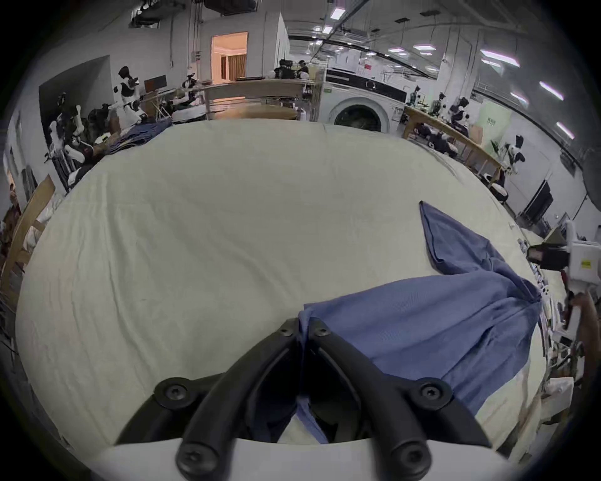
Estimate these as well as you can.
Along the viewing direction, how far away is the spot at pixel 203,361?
5.0 in

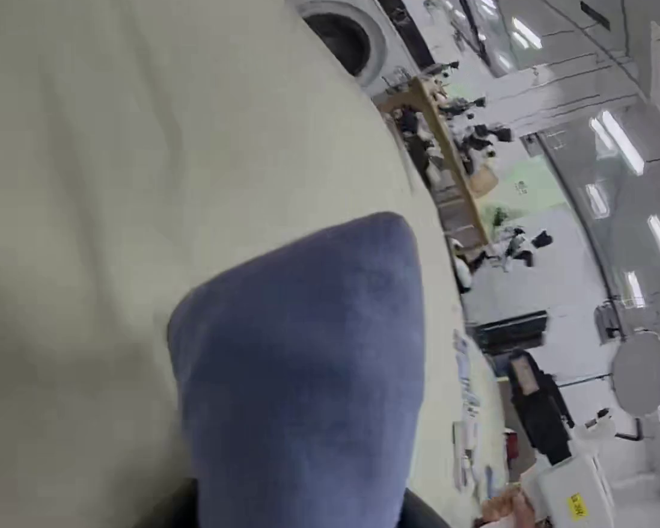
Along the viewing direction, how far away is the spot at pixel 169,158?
9.1 in

